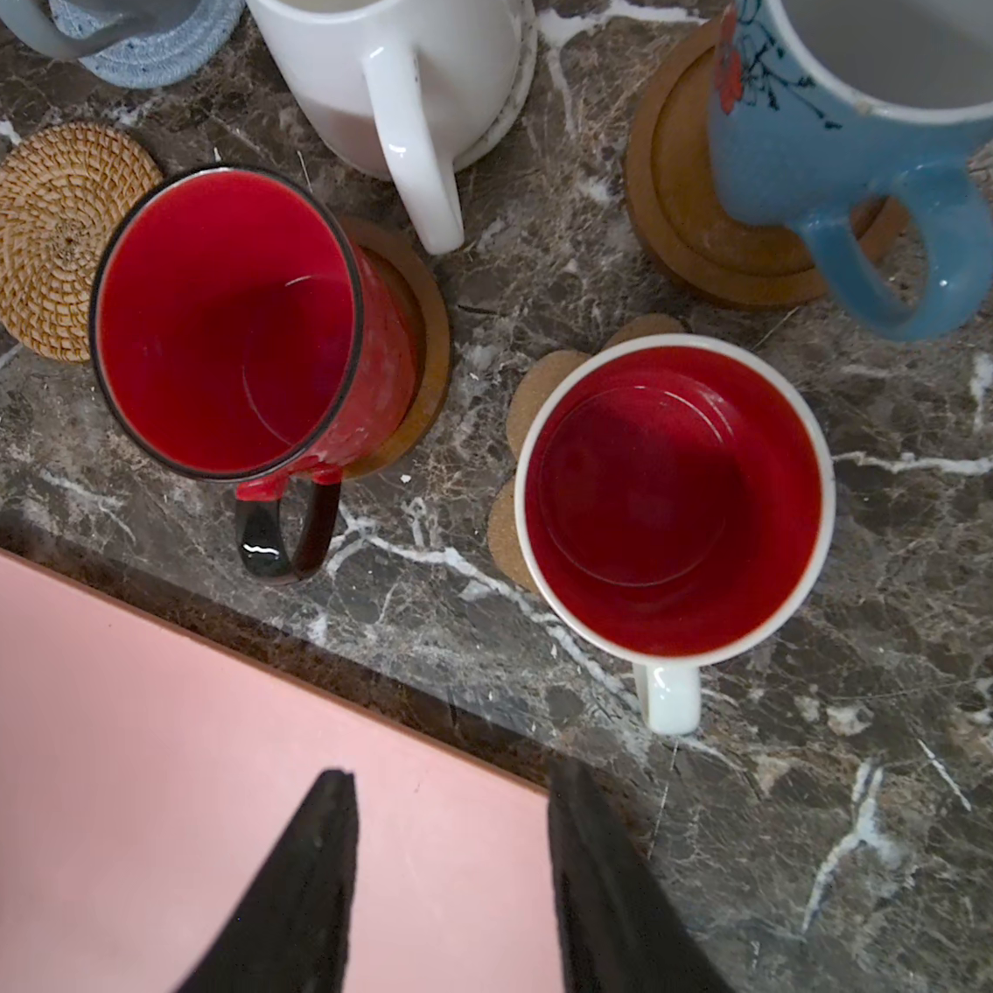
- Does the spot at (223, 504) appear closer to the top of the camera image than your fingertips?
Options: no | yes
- yes
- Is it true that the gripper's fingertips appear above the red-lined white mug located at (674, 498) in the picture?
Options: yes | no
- no
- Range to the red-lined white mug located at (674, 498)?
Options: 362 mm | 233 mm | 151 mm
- 233 mm
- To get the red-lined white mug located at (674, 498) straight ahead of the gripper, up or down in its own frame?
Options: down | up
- down
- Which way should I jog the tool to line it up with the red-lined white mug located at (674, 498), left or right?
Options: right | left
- right
